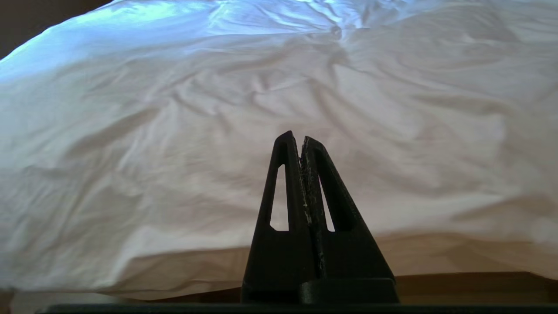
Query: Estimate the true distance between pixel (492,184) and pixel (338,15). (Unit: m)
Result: 0.567 meters.
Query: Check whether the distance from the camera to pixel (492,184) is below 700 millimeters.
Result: Yes.
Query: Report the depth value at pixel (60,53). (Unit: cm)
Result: 48.4 centimeters.
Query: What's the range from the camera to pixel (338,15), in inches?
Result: 28.1 inches.
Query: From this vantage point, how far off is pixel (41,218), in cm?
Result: 33.3 centimeters.
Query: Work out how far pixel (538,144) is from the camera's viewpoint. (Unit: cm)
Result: 32.6 centimeters.
